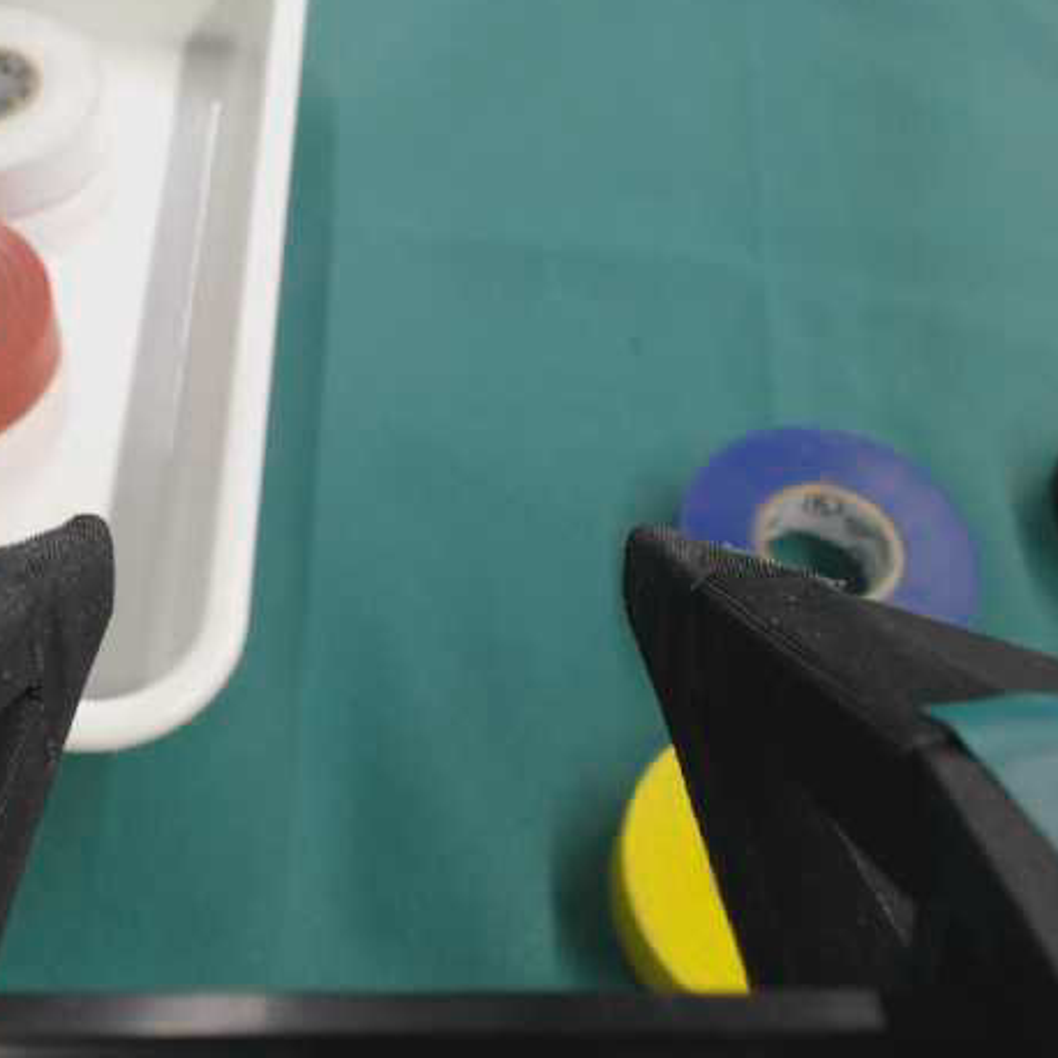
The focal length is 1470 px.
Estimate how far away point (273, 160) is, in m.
0.400
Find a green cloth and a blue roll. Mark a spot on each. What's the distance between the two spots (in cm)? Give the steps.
Green cloth: at (636, 209), depth ≈ 45.3 cm
Blue roll: at (835, 486), depth ≈ 37.9 cm
Gap across the image ≈ 9.3 cm
Depth gap = 45.3 - 37.9 = 7.4 cm
Total distance = sqrt(gap across the image^2 + depth gap^2) = sqrt(9.3^2 + 7.4^2) = 11.9 cm
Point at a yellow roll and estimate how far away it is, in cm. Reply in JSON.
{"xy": [671, 920], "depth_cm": 31.3}
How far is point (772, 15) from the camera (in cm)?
50.7
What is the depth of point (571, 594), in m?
0.377
